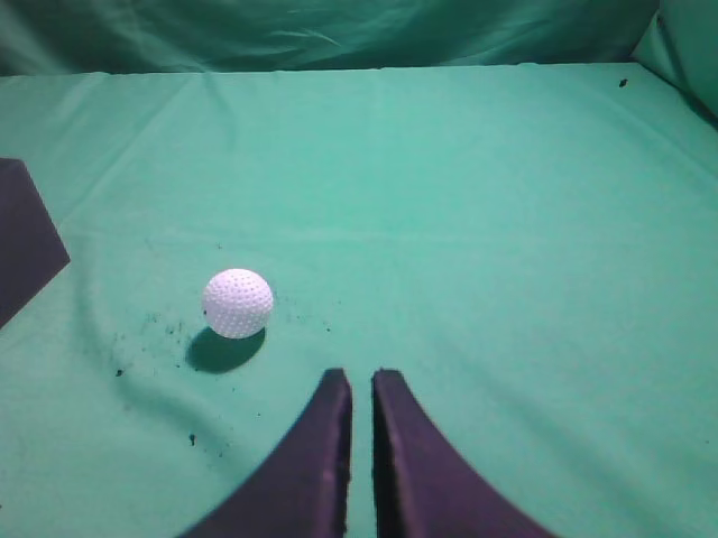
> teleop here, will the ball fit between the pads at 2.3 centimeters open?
nope
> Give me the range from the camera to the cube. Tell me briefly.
Along the camera's viewing axis, the cube is 33.6 centimeters out.
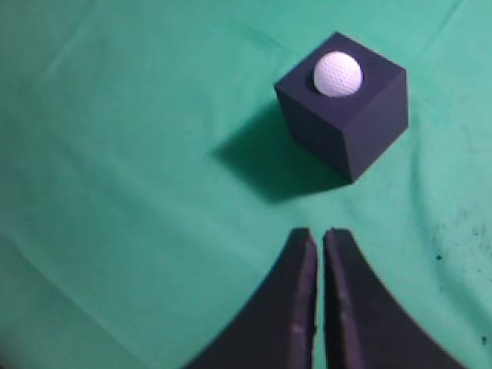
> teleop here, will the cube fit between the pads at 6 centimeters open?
nope
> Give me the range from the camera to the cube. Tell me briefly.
Along the camera's viewing axis, the cube is 40.0 centimeters out.
